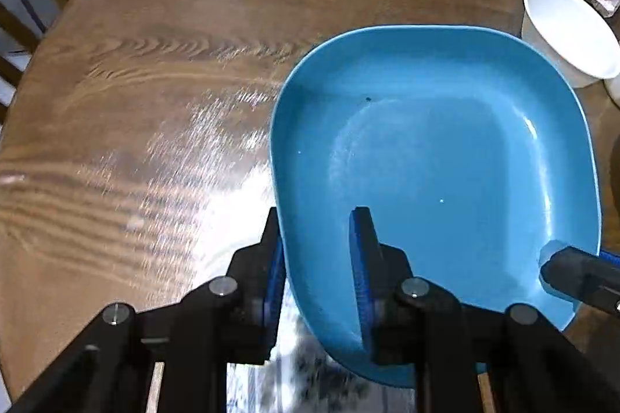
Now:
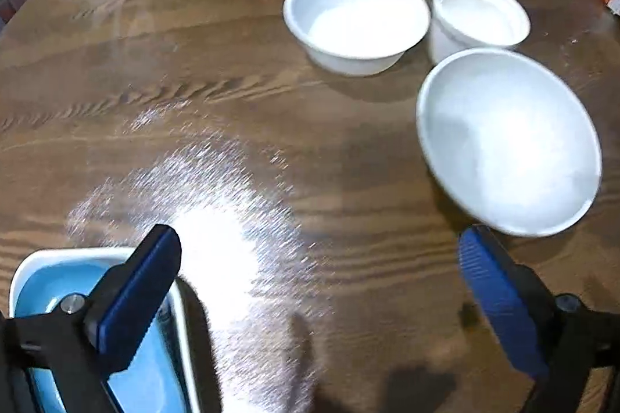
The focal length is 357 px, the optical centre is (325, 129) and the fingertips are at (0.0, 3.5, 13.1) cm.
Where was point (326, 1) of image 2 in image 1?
[550, 11]
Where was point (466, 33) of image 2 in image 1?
out of view
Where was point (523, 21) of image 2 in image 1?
out of view
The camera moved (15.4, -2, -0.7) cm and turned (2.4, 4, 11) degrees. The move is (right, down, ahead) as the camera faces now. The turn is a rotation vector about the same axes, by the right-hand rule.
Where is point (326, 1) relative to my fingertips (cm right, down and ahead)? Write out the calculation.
In image 1: (550, 11)
Lens distortion: too large to triangulate
Estimated depth ~ 30.9 cm
Right of the camera ~ 0.1 cm
Down from the camera ~ -11.6 cm
From the fingertips = (right, down, depth) - fingertips = (0.1, -11.6, 30.9) - (0.0, 3.5, 13.1) = (0.1, -15.1, 17.8) cm
Would closing now pinch that exact spot? no
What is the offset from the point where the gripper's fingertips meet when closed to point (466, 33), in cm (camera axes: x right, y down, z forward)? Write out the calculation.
In image 1: out of view, so can't triangulate
Estimated depth ~ 24.1 cm
Right of the camera ~ 10.4 cm
Down from the camera ~ -7.0 cm
From the fingertips = (right, down, depth) - fingertips = (10.4, -7.0, 24.1) - (0.0, 3.5, 13.1) = (10.4, -10.5, 11.0) cm
Would closing now pinch that exact spot? no
